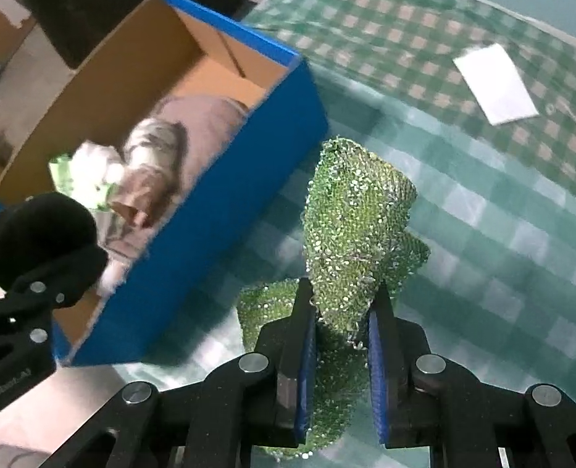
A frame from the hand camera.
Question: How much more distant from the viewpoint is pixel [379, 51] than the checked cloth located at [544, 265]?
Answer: 477mm

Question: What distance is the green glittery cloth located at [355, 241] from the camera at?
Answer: 99mm

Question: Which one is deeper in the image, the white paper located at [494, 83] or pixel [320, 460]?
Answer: The white paper located at [494, 83]

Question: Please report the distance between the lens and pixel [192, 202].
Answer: 262mm

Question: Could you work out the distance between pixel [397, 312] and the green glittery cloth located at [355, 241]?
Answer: 224mm

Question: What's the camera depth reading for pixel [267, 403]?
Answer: 76mm

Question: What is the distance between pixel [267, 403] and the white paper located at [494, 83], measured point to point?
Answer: 777mm

